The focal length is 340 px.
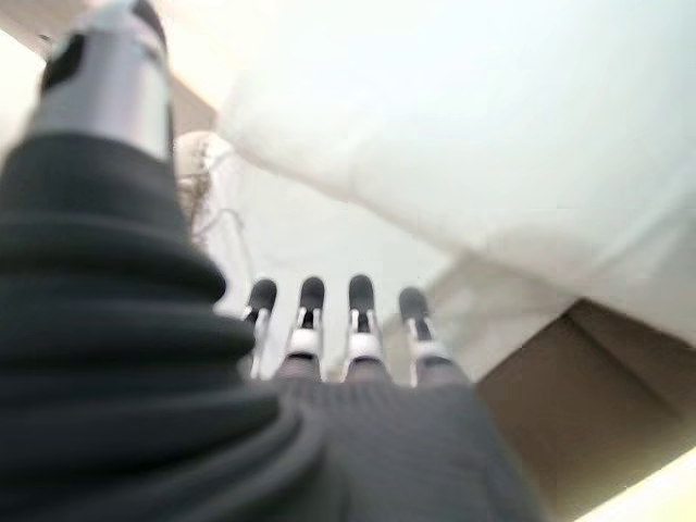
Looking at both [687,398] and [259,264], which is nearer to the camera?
[687,398]

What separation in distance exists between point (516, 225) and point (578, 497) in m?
0.282

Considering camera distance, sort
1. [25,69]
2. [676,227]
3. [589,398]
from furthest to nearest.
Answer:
[25,69], [589,398], [676,227]

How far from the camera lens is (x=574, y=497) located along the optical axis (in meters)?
0.348

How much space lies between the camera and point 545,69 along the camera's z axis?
0.325 m

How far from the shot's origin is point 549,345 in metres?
0.404

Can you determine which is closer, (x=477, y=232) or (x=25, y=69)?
(x=477, y=232)

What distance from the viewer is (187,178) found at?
1232 mm

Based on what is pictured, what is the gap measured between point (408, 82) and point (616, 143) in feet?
0.769

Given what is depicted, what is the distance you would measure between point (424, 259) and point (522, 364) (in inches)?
6.82

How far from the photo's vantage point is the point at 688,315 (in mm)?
275

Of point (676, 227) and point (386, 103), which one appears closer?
point (676, 227)

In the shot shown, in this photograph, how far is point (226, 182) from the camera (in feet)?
3.456

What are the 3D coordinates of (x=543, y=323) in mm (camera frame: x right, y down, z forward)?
(259, 102, 413)

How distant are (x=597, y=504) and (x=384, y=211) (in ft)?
1.212

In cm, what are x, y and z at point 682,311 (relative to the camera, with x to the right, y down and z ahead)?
(28.2, 5.8, 27.6)

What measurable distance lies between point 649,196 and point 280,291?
441mm

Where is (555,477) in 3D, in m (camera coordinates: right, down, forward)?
(0.238, 0.248, 0.361)

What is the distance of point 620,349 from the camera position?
365 millimetres

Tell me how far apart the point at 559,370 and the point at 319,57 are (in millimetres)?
619

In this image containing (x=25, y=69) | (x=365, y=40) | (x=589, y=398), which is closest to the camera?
(x=589, y=398)

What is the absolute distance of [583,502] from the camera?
13.49 inches

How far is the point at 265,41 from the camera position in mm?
807
